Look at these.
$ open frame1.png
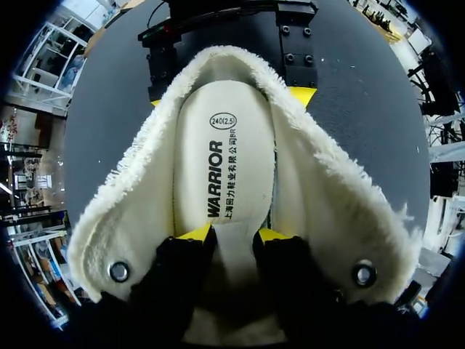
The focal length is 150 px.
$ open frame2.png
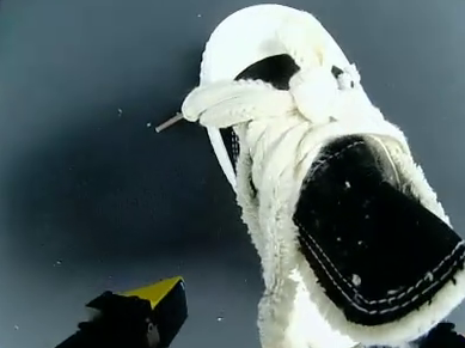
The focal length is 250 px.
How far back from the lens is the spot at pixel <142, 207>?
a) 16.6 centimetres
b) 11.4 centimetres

a

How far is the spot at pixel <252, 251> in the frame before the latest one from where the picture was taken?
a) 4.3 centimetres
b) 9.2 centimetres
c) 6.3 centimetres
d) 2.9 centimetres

b

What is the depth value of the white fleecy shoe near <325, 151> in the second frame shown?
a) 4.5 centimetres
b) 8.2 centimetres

b

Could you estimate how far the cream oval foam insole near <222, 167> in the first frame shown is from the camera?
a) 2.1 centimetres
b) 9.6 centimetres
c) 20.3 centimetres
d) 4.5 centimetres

b

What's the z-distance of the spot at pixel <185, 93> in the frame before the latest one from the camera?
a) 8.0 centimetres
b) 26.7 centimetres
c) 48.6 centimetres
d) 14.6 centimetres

a

